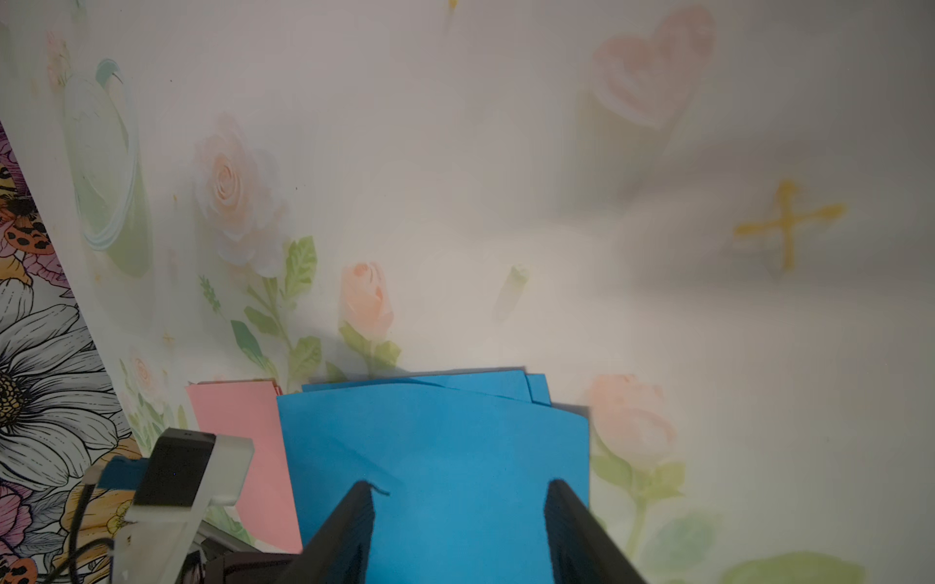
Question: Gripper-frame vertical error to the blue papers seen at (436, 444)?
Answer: 8.4 centimetres down

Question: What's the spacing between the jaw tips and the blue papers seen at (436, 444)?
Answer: 12.4 centimetres

